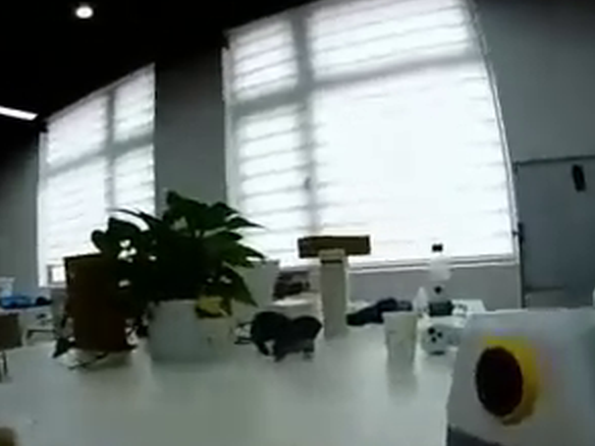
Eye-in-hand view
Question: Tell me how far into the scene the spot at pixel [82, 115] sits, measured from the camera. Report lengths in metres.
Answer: 3.607 metres.

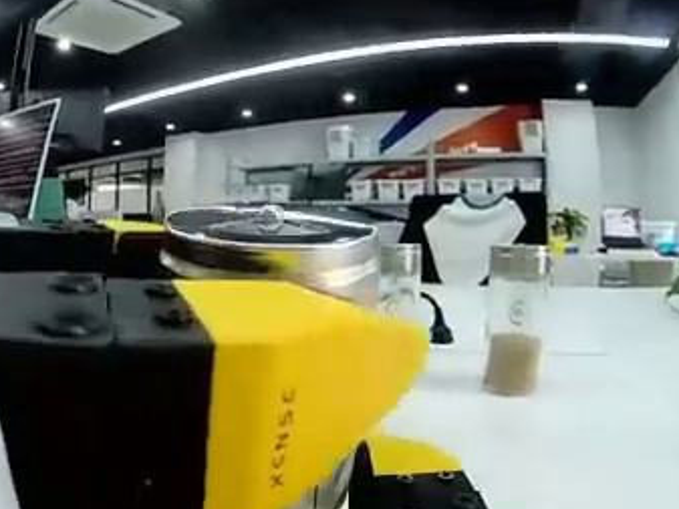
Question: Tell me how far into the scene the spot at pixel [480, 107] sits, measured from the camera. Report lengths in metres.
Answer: 4.982 metres.

